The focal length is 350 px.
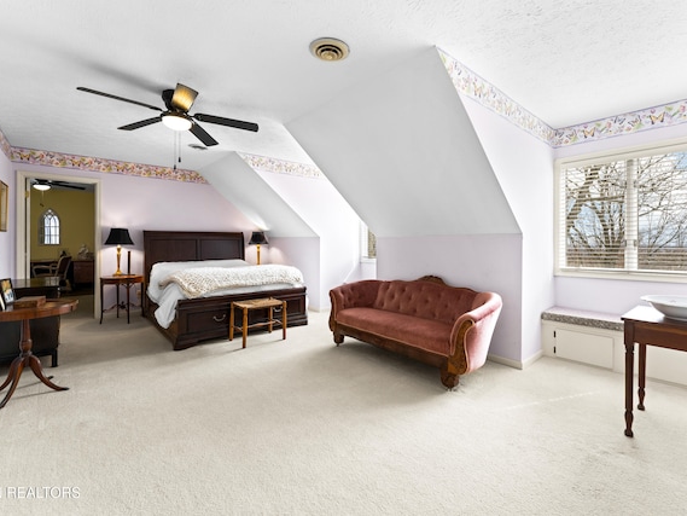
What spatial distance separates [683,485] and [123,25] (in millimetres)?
3986

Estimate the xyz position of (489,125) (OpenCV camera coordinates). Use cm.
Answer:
(121, -109, 284)

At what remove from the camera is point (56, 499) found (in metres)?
1.69

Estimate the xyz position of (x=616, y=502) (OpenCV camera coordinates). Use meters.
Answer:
(1.27, 1.13, 1.57)

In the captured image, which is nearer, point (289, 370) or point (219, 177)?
point (289, 370)

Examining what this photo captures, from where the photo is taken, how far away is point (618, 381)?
293 cm

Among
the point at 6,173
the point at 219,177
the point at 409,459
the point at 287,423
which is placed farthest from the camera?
the point at 219,177

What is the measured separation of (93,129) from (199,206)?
2518mm

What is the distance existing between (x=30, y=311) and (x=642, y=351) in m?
4.31

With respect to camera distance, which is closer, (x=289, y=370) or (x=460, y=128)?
(x=460, y=128)

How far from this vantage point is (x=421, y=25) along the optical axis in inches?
82.7

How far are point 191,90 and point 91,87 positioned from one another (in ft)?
3.13

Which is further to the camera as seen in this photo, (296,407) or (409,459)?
(296,407)

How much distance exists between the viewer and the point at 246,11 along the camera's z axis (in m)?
2.04

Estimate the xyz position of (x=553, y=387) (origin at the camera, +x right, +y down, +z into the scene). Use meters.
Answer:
(1.75, 1.07, 2.84)

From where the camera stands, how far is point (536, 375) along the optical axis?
3.11 m

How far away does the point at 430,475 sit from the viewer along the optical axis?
1804mm

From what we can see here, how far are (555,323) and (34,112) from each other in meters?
5.73

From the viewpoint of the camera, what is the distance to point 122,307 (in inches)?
232

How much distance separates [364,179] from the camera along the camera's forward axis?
3.88 meters

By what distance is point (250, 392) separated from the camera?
285 centimetres

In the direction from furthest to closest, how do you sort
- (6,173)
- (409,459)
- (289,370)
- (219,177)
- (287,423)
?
(219,177)
(6,173)
(289,370)
(287,423)
(409,459)

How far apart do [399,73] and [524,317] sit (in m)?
2.46
